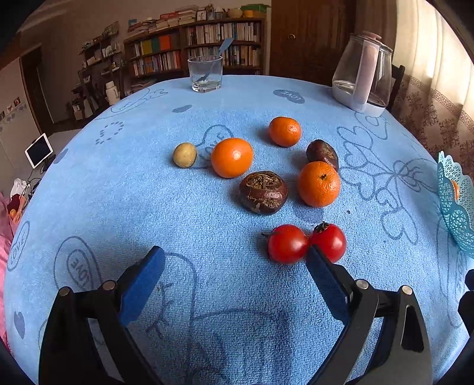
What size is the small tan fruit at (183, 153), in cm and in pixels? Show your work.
Actual size ≈ 2.4 cm
Edge pixels: (174, 149), (195, 160)
Size in the image = sqrt((195 - 174)^2 + (160 - 149)^2) = 24 px
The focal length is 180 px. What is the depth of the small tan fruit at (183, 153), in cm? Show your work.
Depth = focal length * actual size / size in the image = 180 * 2.4 / 24 = 18.0 cm
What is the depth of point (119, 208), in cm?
14.8
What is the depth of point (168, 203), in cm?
15.3
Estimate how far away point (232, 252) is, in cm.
12.6
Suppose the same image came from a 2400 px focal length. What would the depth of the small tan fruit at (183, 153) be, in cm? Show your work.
Depth = focal length * actual size / size in the image = 2400 * 2.4 / 24 = 240.0 cm
